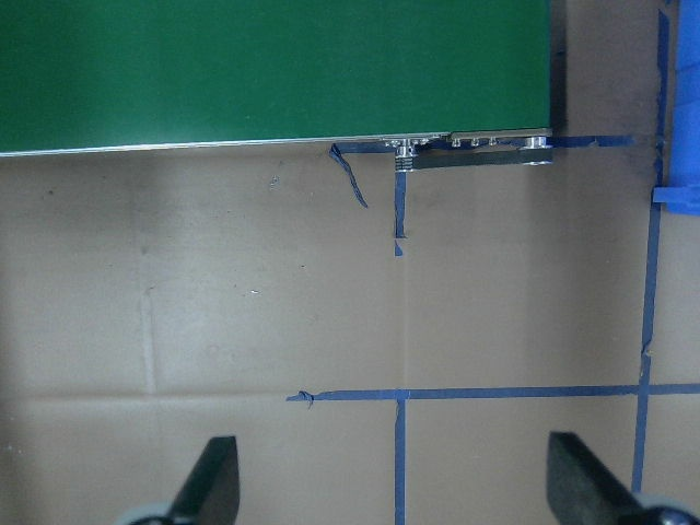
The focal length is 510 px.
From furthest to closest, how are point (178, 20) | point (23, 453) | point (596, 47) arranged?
point (23, 453)
point (596, 47)
point (178, 20)

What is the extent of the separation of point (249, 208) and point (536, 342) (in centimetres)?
30.4

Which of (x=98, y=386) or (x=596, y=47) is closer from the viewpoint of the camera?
(x=596, y=47)

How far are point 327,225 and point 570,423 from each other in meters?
0.309

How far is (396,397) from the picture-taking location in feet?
1.648

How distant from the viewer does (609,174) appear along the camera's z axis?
0.470 meters

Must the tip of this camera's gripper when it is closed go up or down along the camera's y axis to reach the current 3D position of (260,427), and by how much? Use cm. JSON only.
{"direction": "down", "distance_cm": 10.7}

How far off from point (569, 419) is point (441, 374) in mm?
135

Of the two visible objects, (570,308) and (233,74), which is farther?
(570,308)

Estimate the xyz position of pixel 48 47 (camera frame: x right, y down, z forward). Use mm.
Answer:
(-238, -169, 396)

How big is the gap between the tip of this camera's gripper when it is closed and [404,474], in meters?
0.388

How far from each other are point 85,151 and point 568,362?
470 millimetres

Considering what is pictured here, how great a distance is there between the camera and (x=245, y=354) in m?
0.499

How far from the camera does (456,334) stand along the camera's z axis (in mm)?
493

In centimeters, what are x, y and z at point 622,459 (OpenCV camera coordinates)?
(27.1, 19.8, 50.8)

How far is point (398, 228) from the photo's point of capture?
48.0 cm

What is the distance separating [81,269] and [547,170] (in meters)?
0.451

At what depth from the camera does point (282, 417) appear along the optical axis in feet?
1.664

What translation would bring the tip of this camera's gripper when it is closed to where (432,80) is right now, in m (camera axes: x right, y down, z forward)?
(0.050, -0.199, 0.233)

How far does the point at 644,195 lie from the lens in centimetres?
47.2

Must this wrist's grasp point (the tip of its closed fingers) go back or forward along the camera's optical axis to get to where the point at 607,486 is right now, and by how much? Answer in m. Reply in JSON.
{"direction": "back", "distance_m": 0.046}

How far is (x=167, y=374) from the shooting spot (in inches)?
19.80

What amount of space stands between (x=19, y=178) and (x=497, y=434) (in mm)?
523

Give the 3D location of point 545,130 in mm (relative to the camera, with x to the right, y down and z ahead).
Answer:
(149, -102, 392)

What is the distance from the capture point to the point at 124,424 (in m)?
0.511

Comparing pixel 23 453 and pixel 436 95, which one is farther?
pixel 23 453

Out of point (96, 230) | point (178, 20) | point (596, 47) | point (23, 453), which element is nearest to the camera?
point (178, 20)
